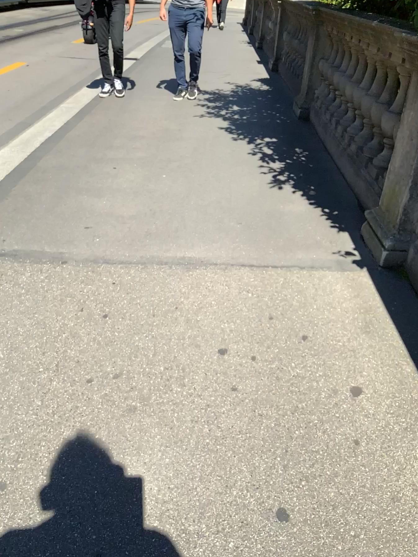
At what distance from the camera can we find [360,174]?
336cm

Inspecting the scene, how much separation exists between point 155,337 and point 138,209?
1.31 m

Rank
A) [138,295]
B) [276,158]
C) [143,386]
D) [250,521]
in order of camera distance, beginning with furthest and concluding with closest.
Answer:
[276,158]
[138,295]
[143,386]
[250,521]

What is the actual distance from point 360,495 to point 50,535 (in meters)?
0.85

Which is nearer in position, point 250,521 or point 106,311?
point 250,521

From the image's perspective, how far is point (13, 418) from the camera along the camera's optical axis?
63.3 inches

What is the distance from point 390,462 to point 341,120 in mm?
3128

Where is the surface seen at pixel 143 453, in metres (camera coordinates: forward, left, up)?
(1.51, 0.20, -0.53)

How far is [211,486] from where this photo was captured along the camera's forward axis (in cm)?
142

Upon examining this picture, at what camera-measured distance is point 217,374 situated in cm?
184

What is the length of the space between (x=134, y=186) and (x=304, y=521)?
8.60 ft

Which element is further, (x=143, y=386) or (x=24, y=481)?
(x=143, y=386)

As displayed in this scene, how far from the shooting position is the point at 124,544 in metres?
1.27

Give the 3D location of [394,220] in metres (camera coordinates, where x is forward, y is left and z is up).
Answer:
(2.52, -0.95, 0.29)

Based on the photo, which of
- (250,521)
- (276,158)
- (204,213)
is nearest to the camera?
(250,521)

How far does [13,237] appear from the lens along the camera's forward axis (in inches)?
107

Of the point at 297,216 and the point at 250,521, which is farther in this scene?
the point at 297,216

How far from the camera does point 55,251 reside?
8.46ft

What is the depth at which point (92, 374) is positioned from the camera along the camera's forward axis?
1.81 metres

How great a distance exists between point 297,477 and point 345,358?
0.61 metres

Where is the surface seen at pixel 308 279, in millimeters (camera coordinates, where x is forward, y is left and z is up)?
(2456, -494, -3)

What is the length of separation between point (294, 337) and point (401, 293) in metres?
0.67

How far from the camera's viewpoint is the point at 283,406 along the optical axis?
170 cm
